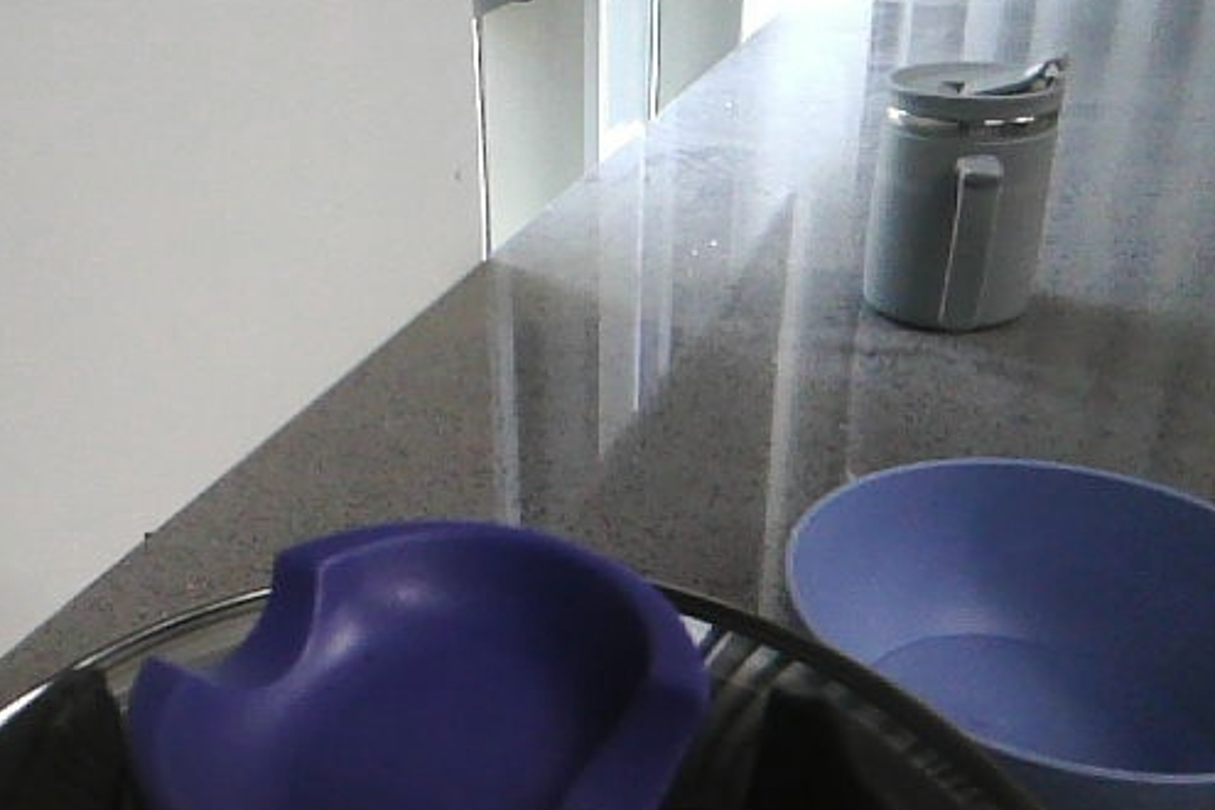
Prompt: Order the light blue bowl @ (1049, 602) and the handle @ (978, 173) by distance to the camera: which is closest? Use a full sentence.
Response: The nearer to the camera, of the light blue bowl @ (1049, 602) and the handle @ (978, 173), is the light blue bowl.

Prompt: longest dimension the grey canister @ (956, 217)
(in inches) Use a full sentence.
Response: Measured end to end, the grey canister @ (956, 217) is approximately 5.6 inches.

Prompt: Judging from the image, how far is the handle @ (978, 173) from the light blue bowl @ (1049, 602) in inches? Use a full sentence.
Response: The straight-line distance between the handle @ (978, 173) and the light blue bowl @ (1049, 602) is 10.4 inches.

